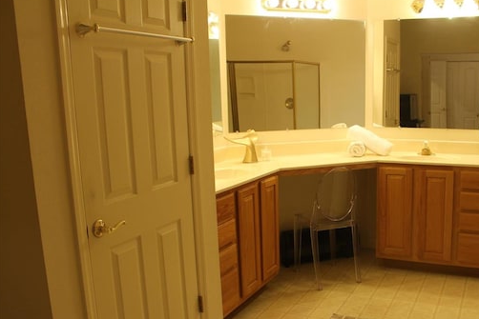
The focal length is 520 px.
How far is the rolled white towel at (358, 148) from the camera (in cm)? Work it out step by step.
Opposite edges: (348, 149), (366, 149)
Physical size ≈ 14.1 cm
Apparent size = 366 - 348 = 18 px
Depth = focal length * physical size / apparent size = 520 * 14.1 / 18 = 407.3 cm
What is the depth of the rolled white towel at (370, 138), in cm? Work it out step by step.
Opposite edges: (348, 129), (390, 152)
Physical size ≈ 36.6 cm
Apparent size = sqrt((390 - 348)^2 + (152 - 129)^2) = 48 px
Depth = focal length * physical size / apparent size = 520 * 36.6 / 48 = 396.5 cm
